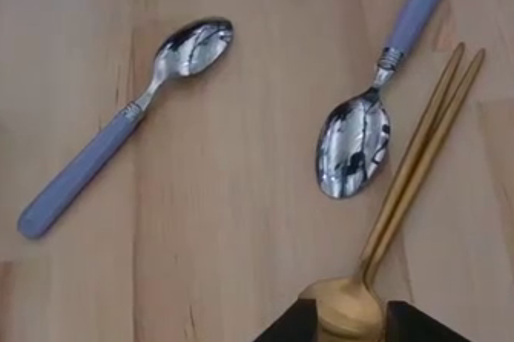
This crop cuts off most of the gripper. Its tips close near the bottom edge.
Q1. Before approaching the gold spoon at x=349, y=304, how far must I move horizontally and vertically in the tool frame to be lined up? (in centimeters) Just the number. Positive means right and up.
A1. 0.5, -4.4

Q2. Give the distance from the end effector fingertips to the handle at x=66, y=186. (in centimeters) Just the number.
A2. 22.3

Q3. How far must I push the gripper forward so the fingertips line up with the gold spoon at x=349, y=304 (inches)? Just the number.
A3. 3.9

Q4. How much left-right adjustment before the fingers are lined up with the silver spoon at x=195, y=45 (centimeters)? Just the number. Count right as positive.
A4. -7.8

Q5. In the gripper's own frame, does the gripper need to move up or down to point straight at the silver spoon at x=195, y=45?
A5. up

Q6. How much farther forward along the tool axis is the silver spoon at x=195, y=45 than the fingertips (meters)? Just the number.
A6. 0.208

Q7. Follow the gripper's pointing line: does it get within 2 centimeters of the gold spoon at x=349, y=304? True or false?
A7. False.

